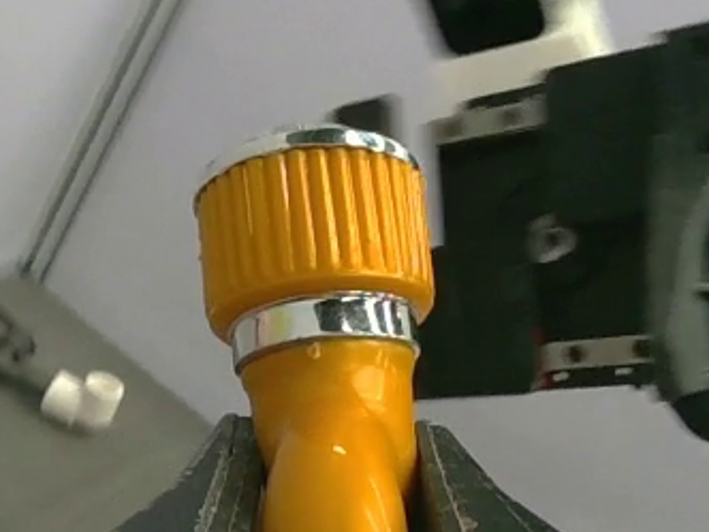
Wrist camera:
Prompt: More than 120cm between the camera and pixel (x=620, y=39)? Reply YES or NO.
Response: NO.

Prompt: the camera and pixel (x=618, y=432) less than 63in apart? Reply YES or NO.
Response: YES.

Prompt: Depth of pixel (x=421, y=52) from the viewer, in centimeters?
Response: ~80.6cm.

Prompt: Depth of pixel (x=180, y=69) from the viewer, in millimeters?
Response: ~896mm.

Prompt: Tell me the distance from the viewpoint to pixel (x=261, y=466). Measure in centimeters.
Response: ~12.2cm.

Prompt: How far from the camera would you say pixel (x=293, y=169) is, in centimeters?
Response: ~12.7cm.

